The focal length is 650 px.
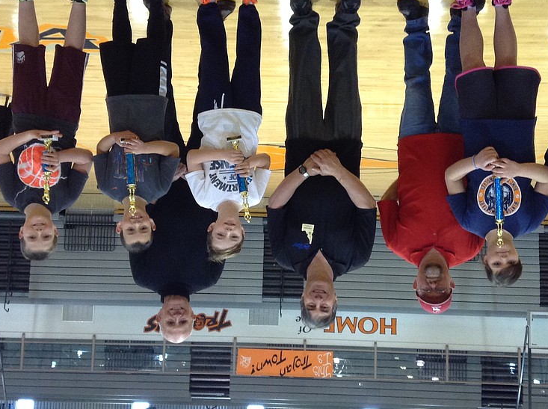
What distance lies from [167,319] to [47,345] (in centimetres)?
988

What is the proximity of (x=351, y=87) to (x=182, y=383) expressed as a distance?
1019cm

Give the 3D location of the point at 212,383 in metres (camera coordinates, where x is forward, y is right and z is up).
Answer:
(12.73, -1.17, -3.43)

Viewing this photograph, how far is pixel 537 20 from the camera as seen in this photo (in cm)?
408

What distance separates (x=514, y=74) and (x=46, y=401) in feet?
38.7

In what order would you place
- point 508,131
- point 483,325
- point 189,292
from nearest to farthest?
point 508,131 → point 189,292 → point 483,325

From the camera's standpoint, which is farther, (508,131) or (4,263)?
(4,263)

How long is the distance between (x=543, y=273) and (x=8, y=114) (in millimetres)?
10403

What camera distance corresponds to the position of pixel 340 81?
3.73 meters

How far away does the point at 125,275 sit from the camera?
13.0 metres

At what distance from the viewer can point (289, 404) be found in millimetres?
12411

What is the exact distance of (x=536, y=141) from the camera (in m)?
6.98

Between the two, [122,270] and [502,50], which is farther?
[122,270]

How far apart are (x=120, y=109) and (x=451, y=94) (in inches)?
76.7

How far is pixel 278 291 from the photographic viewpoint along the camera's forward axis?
12.7m

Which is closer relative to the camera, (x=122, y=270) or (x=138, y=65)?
(x=138, y=65)

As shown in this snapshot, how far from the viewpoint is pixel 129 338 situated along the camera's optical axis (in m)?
12.5

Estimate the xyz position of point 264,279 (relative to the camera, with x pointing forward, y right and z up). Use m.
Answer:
(12.77, -0.18, -1.45)

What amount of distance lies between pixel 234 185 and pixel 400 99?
274 centimetres

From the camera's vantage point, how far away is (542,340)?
9.78 metres

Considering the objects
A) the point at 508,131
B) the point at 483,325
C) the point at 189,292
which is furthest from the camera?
the point at 483,325

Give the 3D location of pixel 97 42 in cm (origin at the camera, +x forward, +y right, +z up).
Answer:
(478, -129, 119)

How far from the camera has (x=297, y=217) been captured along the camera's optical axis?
11.9 feet
